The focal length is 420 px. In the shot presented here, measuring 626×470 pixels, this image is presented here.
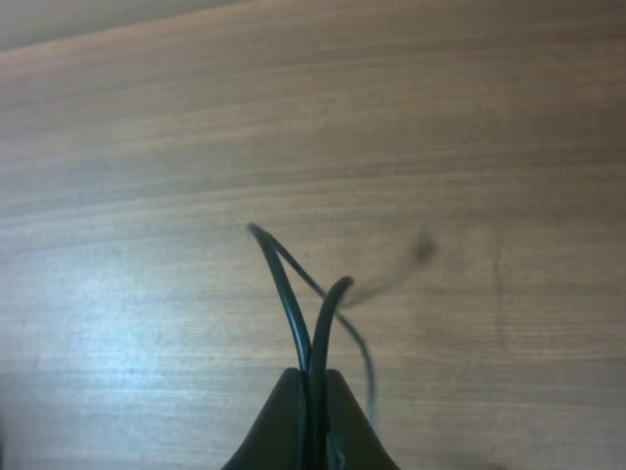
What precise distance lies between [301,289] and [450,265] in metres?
0.114

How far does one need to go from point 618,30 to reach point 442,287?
27.4 cm

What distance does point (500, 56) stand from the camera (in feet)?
1.218

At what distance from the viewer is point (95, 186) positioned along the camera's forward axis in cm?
41.1

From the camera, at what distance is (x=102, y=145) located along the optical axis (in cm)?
42.8

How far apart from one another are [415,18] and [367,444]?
1.405 ft

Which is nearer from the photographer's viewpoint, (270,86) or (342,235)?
(342,235)

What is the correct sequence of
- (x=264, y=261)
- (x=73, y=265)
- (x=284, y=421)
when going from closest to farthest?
(x=284, y=421)
(x=264, y=261)
(x=73, y=265)

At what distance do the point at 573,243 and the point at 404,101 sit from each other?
0.179m

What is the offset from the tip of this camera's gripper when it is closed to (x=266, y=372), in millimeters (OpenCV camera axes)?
(-34, 68, 219)

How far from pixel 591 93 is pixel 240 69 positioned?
1.039 ft

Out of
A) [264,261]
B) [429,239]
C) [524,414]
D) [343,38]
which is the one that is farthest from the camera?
[343,38]

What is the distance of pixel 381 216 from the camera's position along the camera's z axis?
1.116 feet

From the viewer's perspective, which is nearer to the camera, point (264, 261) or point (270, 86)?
point (264, 261)

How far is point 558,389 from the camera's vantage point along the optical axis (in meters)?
0.273

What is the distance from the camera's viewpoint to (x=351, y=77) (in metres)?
0.396

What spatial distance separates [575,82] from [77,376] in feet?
1.562

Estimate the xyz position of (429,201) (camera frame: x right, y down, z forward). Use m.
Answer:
(0.093, -0.026, 0.337)

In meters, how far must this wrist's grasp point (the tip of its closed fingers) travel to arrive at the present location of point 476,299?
0.239

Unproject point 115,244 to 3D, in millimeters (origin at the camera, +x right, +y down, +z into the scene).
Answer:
(-178, 9, 382)

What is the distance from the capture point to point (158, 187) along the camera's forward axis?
395 millimetres

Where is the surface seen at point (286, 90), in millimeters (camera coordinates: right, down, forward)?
(-25, -138, 405)

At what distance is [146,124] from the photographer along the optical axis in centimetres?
42.7

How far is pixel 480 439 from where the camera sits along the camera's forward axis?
0.272 m

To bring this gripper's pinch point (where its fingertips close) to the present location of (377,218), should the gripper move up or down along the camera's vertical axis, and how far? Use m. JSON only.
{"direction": "up", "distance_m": 0.048}

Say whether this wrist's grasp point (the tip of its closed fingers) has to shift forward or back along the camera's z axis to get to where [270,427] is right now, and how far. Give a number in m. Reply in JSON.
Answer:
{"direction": "back", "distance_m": 0.030}

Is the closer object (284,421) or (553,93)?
(284,421)
